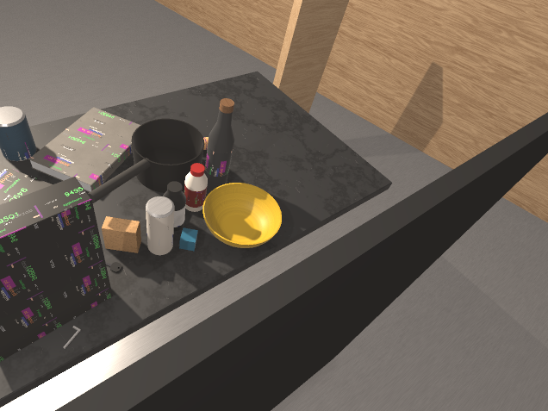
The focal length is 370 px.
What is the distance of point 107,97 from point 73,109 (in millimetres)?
261

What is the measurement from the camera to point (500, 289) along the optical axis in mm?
2190

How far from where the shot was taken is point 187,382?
0.224 meters

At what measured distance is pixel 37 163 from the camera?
31.39 inches

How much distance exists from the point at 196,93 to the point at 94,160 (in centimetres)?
44.8

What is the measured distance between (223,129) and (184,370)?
64.5cm

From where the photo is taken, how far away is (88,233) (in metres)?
0.502

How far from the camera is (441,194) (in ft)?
1.185

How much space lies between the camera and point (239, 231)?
0.835 meters

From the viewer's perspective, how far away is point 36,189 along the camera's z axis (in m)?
0.767

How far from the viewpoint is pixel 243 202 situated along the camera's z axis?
2.870 ft

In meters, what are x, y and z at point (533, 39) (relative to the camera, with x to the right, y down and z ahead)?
(1.437, -0.930, 2.211)

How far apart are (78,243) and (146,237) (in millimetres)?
267

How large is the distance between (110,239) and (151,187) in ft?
0.618

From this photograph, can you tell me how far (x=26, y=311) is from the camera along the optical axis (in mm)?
516

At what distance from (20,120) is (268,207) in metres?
0.592

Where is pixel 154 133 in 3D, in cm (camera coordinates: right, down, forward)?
(-30.7, -18.4, 91.0)

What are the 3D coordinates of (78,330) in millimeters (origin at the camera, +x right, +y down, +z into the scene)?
(-342, 219, 610)
